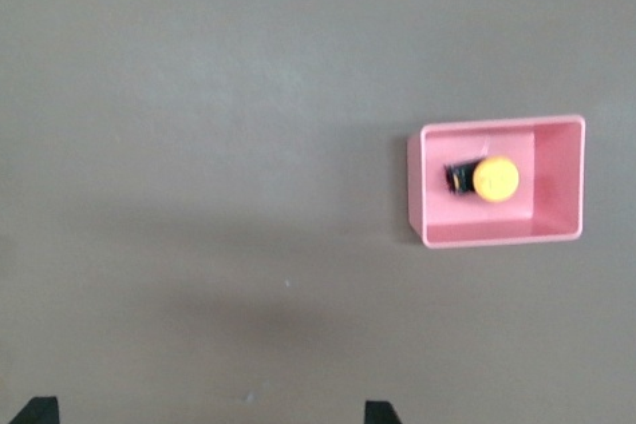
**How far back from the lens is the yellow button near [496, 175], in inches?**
The yellow button near [496, 175] sits about 17.5 in away.

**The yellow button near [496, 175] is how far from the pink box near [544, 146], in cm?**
Straight line: 10.3 cm.

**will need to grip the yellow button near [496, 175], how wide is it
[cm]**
I'd put it at 3.8 cm.

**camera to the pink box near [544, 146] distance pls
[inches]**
19.9 in, roughly.

